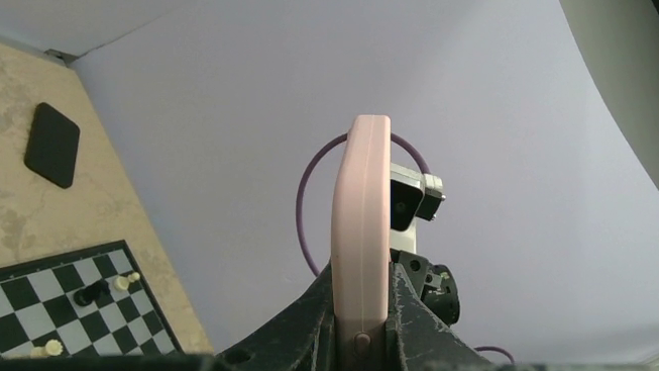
<question>I'm wondering whether the phone seen at <55, 132> is less wide than 1 in. Answer yes or no.</question>
<answer>No</answer>
<question>I want to know how far the phone seen at <55, 132> is from the camera. In inches, please. Just the number.</question>
<answer>26.8</answer>
